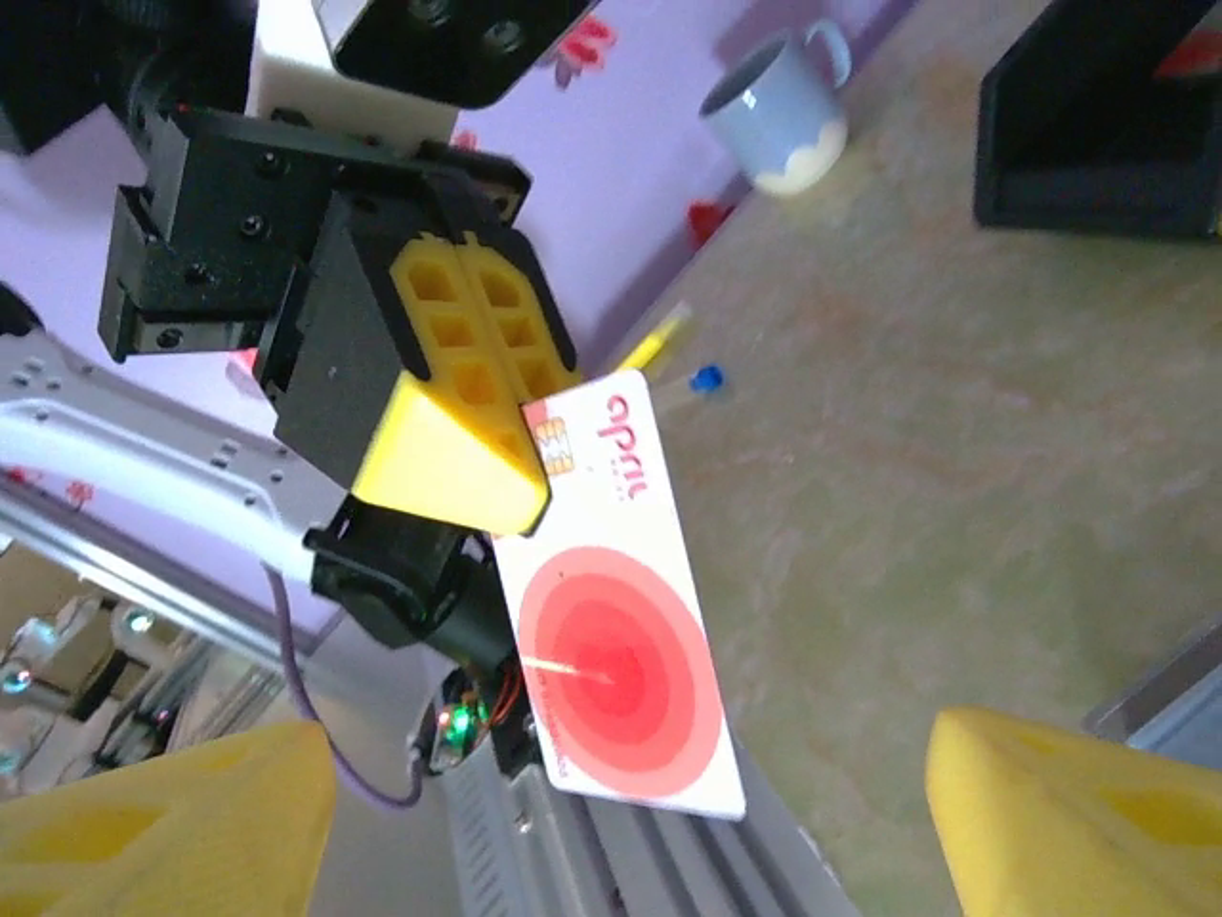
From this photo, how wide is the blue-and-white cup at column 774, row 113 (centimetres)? I'd say 12.4 cm.
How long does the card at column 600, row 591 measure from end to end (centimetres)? I make the card at column 600, row 591 about 8.5 cm.
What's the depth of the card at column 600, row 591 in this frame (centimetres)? Looks like 15.1 cm.
